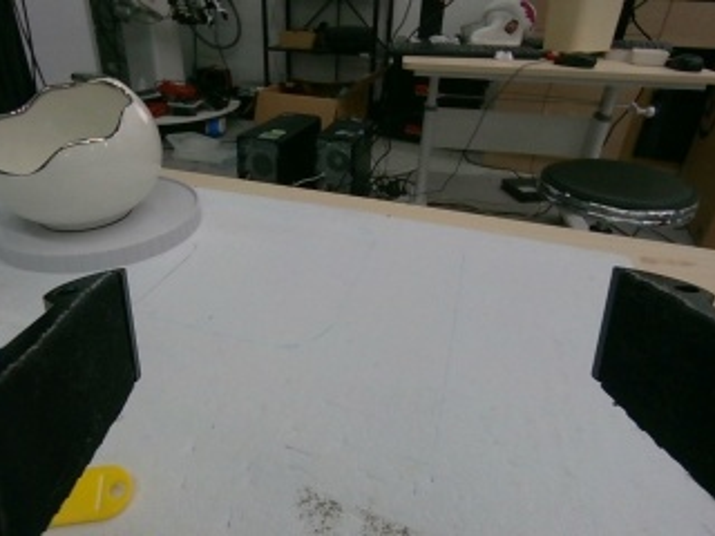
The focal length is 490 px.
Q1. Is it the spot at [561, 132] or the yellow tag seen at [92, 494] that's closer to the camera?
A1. the yellow tag seen at [92, 494]

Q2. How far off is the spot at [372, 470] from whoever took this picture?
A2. approx. 22 cm

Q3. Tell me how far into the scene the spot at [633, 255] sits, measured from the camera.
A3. approx. 45 cm

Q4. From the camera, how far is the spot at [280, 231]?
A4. approx. 41 cm

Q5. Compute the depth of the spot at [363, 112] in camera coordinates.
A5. approx. 275 cm

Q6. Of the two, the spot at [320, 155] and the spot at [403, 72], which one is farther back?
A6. the spot at [403, 72]

